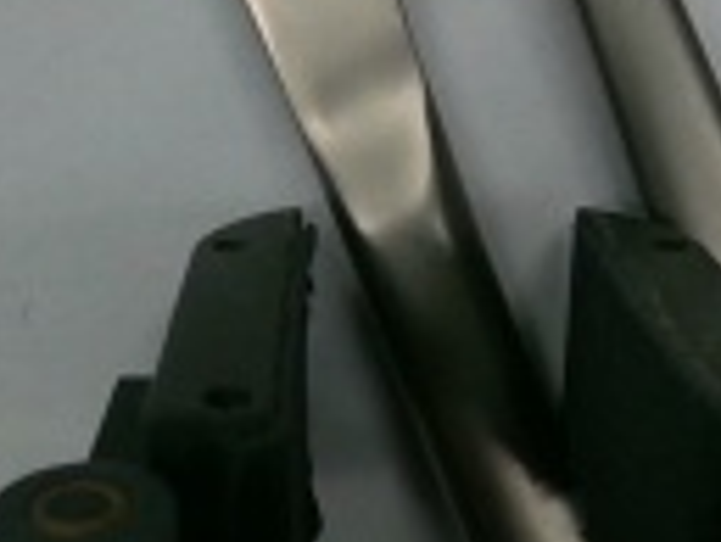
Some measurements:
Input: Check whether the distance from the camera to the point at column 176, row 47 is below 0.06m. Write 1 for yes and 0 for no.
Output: 0
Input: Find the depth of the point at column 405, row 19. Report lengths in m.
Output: 0.104
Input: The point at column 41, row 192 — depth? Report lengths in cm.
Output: 10.6
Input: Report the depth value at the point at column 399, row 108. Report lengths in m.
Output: 0.106
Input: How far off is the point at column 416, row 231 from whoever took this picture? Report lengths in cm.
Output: 10.7
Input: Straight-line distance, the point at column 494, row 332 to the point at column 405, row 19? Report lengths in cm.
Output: 2.9
